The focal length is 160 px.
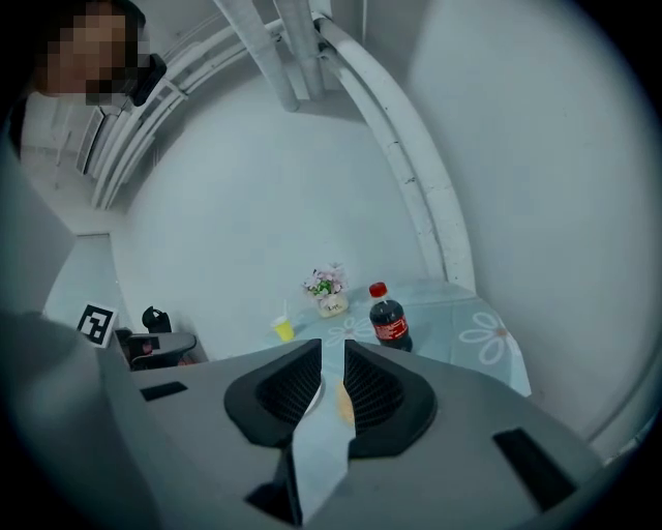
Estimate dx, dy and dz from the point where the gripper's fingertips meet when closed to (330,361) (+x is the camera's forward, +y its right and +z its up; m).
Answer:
(0.231, 0.005, -0.180)

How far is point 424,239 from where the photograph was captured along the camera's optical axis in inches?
22.06

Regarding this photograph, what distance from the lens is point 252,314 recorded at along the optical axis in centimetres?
106.2

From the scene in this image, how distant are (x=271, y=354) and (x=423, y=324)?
0.36 m

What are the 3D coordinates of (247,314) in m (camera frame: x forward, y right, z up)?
(1.069, -0.631, -0.379)

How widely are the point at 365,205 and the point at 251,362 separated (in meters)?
0.94

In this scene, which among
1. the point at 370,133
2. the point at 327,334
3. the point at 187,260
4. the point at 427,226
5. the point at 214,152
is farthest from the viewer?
the point at 187,260

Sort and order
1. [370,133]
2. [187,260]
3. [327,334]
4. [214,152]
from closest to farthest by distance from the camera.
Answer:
[327,334] → [370,133] → [214,152] → [187,260]

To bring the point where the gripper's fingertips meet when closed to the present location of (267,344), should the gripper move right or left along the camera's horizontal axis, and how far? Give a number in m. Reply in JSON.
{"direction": "left", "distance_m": 0.241}

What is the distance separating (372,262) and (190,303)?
1.62 m

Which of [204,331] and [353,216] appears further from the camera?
[204,331]

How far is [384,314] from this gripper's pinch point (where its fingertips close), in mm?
172

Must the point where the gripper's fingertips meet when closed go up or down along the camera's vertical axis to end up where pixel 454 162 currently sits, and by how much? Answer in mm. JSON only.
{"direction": "up", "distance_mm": 439}

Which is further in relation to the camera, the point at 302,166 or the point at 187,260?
the point at 187,260

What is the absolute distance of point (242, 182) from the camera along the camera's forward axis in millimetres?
937

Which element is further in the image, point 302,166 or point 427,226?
point 302,166

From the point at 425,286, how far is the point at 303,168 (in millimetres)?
932

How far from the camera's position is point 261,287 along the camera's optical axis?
1024mm

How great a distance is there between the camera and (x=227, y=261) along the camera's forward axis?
1031mm

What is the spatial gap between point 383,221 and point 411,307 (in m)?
0.61

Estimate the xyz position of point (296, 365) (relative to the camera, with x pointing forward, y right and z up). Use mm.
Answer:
(78, -20, -57)

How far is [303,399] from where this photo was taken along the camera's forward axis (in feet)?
0.26

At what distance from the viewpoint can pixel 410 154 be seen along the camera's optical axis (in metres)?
0.40

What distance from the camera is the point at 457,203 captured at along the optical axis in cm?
36.2

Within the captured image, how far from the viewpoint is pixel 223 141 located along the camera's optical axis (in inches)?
35.53

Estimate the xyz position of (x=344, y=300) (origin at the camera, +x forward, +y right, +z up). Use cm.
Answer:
(59.4, 5.2, -14.3)

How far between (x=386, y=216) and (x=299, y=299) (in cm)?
75.1
